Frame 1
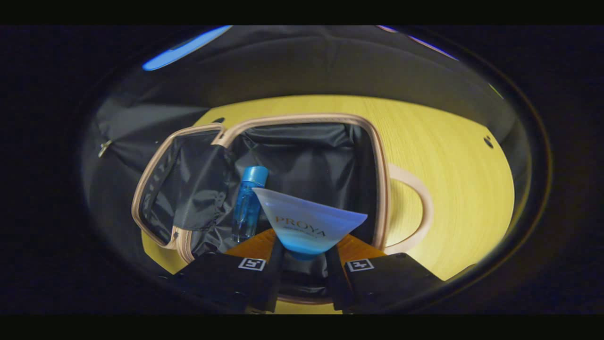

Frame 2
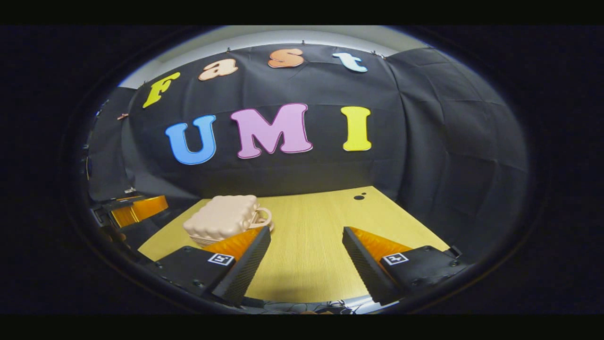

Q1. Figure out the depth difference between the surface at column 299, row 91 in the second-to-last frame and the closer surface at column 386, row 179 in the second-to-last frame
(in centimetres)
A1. Around 19.1 cm.

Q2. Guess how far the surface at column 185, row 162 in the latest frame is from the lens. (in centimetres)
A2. Around 59.9 cm.

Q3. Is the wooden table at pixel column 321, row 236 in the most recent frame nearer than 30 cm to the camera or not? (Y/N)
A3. N.

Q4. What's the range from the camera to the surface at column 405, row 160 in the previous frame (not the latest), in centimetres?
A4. Around 20.2 cm.

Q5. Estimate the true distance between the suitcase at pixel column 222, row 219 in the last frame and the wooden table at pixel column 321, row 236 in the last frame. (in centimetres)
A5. Around 33.8 cm.

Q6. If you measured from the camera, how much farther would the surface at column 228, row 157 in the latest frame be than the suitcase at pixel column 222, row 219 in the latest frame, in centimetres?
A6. Around 25.7 cm.

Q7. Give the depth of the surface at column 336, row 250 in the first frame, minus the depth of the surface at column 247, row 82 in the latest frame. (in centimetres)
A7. -37.8 cm.

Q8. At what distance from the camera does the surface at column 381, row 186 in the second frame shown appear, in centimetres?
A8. Around 81.8 cm.

